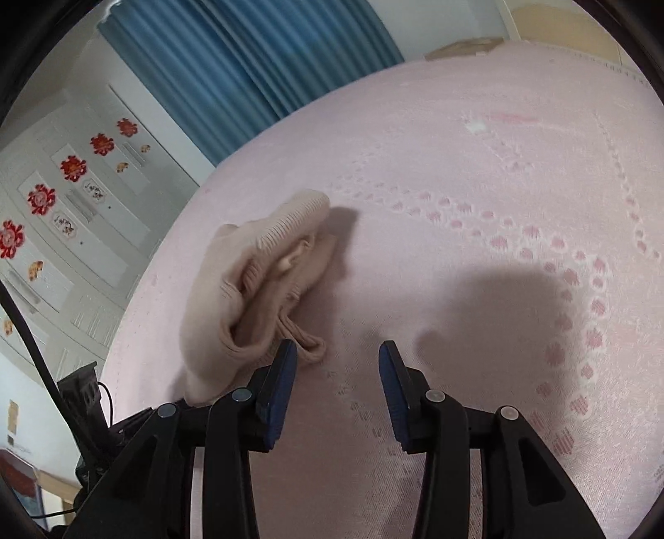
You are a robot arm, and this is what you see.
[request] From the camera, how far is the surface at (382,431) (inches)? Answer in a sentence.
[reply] The surface at (382,431) has a depth from the camera of 5.7 inches.
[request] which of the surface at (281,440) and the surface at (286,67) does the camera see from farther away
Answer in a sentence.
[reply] Between the surface at (281,440) and the surface at (286,67), the greater distance from the camera belongs to the surface at (286,67).
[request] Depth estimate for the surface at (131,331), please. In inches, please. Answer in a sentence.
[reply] Along the camera's viewing axis, the surface at (131,331) is 21.9 inches out.
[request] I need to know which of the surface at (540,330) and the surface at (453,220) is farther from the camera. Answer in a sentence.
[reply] Seen from the camera, of the surface at (540,330) and the surface at (453,220) the further one is the surface at (453,220).
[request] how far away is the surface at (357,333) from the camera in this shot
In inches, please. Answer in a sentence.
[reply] Seen from the camera, the surface at (357,333) lies at a depth of 8.0 inches.
